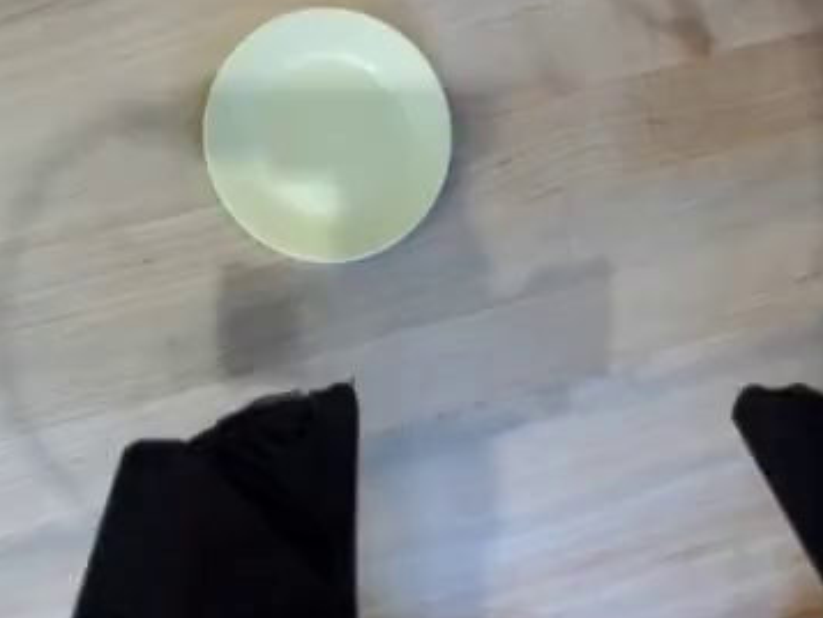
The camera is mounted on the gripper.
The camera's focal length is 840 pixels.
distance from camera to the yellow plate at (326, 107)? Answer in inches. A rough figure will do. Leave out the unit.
15
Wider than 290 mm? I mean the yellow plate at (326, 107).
No.
